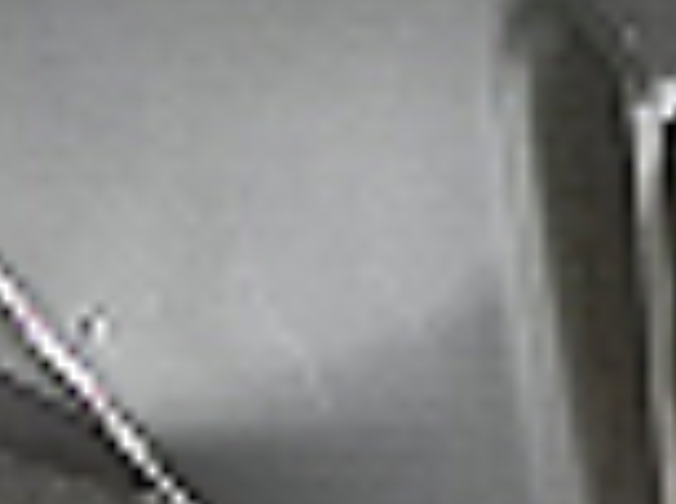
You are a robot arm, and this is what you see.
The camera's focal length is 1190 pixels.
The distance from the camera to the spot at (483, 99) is 0.413 m.
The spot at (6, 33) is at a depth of 0.389 m.
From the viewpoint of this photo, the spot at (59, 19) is 0.392 m away.
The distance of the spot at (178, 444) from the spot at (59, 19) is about 0.142 m.
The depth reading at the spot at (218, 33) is 0.400 m.
